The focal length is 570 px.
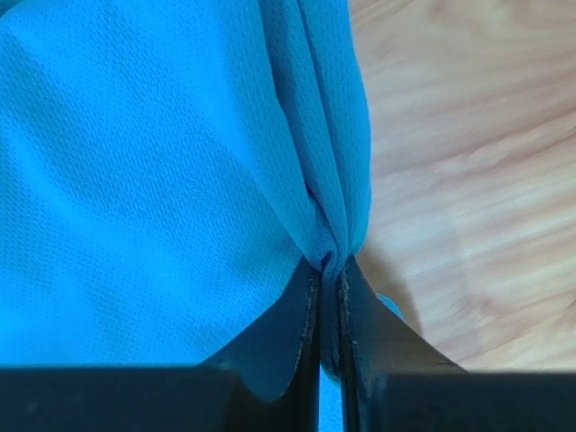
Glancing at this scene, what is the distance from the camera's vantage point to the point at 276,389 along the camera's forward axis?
1.58 inches

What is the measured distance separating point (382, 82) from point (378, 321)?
0.11m

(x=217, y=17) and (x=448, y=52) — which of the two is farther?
(x=448, y=52)

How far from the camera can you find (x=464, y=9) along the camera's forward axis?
0.587 feet

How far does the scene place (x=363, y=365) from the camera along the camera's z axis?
76 millimetres

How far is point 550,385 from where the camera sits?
0.03 meters

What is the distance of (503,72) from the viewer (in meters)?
0.19

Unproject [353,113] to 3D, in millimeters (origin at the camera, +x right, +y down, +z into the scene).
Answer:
(19, -29, 157)

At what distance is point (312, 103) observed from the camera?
0.16m

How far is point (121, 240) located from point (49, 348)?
4.8cm

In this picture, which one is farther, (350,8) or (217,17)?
(350,8)

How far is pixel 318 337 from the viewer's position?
0.293 feet

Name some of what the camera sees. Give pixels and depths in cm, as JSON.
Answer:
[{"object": "fabric", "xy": [46, 180], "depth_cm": 17.3}]

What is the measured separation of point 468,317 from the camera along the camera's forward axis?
0.22 m

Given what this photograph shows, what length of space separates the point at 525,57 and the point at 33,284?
0.18m

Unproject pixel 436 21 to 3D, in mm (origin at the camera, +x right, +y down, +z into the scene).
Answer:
(49, -64, 180)

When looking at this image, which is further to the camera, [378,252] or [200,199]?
[378,252]

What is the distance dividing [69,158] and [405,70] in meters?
0.11
